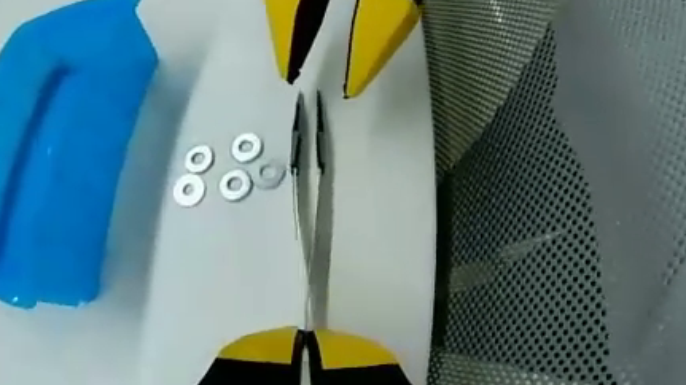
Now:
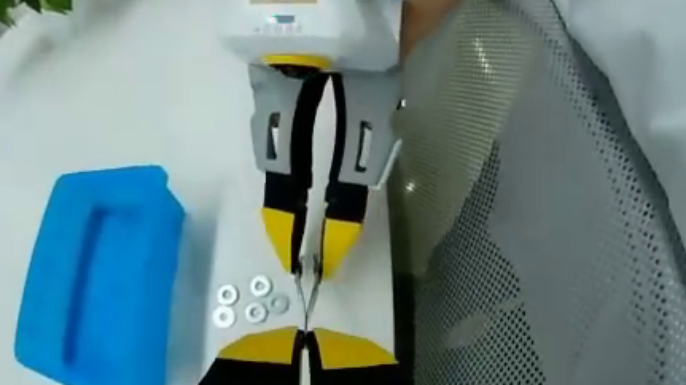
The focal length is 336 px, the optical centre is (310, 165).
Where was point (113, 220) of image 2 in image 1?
[72, 79]
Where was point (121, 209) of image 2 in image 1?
[83, 61]
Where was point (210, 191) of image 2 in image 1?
[195, 40]
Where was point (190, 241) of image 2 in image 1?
[158, 94]
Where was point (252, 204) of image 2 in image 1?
[247, 49]
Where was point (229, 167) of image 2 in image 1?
[223, 13]
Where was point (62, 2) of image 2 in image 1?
out of view
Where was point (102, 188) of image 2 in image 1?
[63, 35]
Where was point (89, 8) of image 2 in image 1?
out of view
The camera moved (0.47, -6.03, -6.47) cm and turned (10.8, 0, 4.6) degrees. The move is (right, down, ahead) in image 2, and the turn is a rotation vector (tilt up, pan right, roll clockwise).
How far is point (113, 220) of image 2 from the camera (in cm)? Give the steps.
In image 1: (72, 79)
Lens distortion: too large to triangulate
Estimated depth ≈ 26.2 cm
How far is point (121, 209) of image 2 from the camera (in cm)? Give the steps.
In image 1: (83, 61)
Lens distortion: too large to triangulate
Estimated depth ≈ 26.7 cm
